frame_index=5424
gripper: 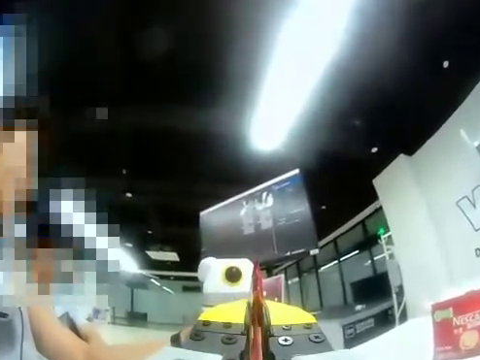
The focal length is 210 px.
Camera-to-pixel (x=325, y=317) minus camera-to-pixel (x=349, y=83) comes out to 0.33 m.
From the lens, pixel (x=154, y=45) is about 1.41 m away.
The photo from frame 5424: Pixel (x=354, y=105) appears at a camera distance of 1.79 m.
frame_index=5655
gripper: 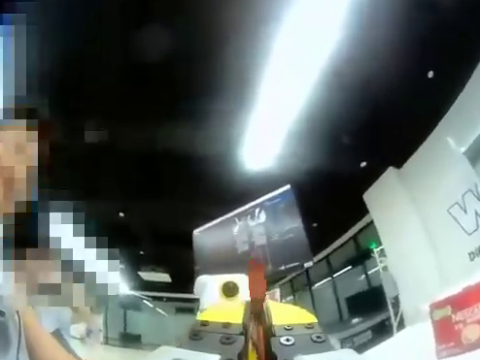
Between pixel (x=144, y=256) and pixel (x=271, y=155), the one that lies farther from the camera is pixel (x=144, y=256).
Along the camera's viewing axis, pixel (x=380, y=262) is 1.94 m out.
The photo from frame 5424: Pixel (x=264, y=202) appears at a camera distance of 0.83 m.
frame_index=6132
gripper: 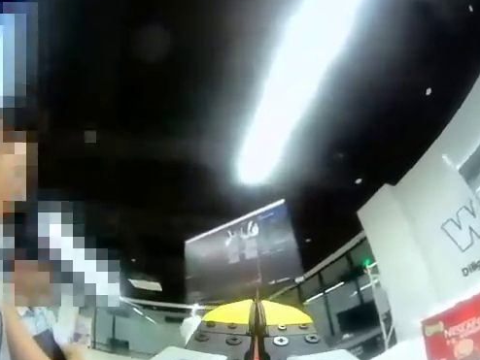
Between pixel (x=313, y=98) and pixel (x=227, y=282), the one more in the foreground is pixel (x=227, y=282).
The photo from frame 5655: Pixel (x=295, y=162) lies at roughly 2.39 m from the camera.
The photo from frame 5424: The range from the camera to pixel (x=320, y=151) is 2.30 m.
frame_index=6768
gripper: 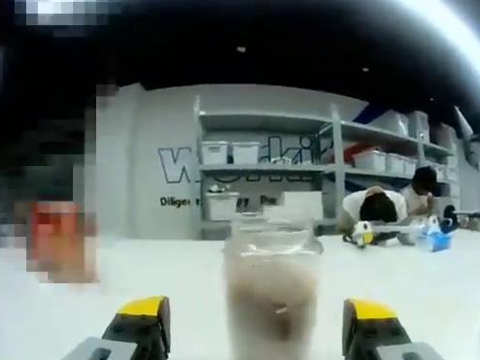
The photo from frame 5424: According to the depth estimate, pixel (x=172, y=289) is 4.49 m from the camera.
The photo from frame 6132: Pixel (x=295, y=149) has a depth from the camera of 2.16 m.
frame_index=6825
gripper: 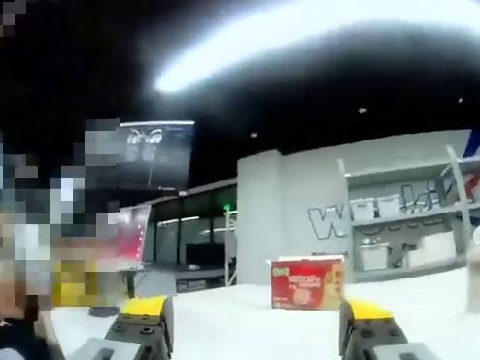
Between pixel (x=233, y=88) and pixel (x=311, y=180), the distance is 1.70 m.
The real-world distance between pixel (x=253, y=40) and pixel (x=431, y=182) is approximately 2.76 m.
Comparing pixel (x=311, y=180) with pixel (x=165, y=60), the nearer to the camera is pixel (x=165, y=60).
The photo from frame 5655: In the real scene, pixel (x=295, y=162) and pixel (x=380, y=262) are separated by 1.67 m, point to point.
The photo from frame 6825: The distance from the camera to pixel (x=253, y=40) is 1.41 m.
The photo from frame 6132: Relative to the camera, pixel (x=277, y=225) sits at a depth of 0.77 m.
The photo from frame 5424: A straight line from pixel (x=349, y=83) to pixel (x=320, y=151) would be 0.91 m long.
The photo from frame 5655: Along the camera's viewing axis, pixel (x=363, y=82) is 1.60 m out.
